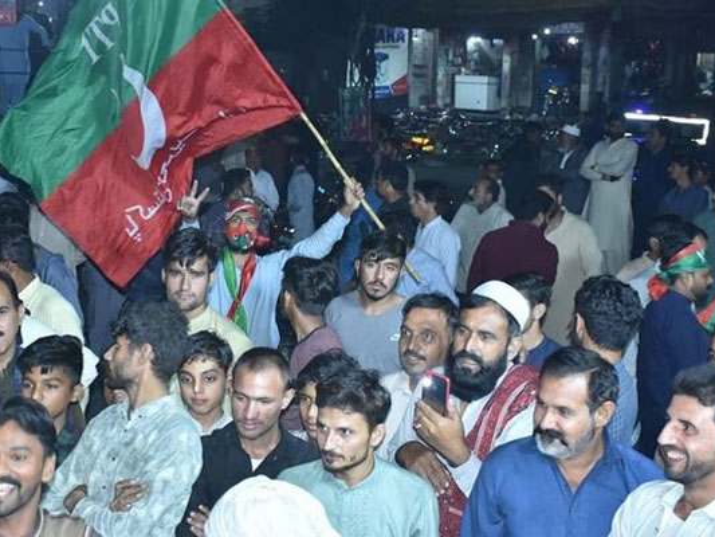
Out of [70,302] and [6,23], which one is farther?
[6,23]

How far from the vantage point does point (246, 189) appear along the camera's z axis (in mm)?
10271

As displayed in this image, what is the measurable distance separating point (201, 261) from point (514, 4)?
1064 centimetres

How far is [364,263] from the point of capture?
24.6 feet

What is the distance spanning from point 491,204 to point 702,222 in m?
1.65

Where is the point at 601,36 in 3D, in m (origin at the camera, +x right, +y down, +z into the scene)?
(5.32, -5.05, 30.21)

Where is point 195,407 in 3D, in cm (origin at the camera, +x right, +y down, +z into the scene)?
(-69, 59, 583)

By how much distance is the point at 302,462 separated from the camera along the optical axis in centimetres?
560

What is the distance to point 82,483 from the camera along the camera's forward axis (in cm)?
528

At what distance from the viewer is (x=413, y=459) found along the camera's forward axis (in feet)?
17.5

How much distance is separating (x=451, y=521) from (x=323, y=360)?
0.83 metres

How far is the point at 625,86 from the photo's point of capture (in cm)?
2977

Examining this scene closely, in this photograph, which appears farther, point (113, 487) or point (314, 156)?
point (314, 156)

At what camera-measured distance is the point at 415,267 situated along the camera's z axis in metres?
8.54

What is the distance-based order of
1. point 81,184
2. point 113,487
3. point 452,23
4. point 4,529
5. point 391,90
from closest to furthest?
point 4,529 → point 113,487 → point 81,184 → point 452,23 → point 391,90

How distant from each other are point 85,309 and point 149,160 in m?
2.79

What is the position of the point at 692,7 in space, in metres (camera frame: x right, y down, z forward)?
(4.74, -3.69, 19.60)

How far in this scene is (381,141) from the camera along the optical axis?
14669mm

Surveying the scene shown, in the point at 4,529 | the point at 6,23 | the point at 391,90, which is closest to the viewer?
the point at 4,529

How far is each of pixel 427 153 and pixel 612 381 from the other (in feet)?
64.2

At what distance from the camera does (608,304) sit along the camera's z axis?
6.43 m

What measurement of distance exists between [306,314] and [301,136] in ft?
28.8

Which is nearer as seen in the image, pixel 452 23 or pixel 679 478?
pixel 679 478
